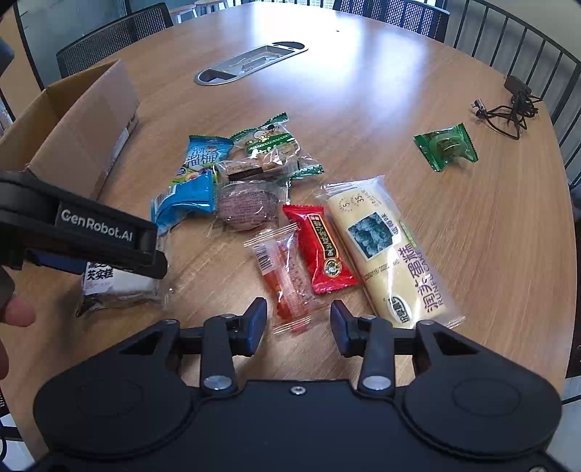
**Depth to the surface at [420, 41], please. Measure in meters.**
It's roughly 0.541 meters from the lens.

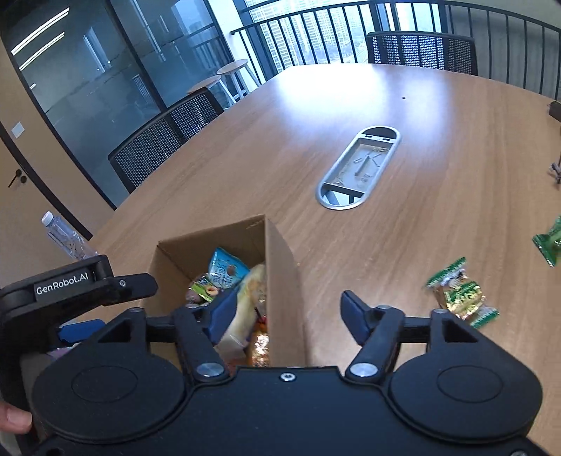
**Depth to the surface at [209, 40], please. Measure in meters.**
It's roughly 1.807 meters from the lens.

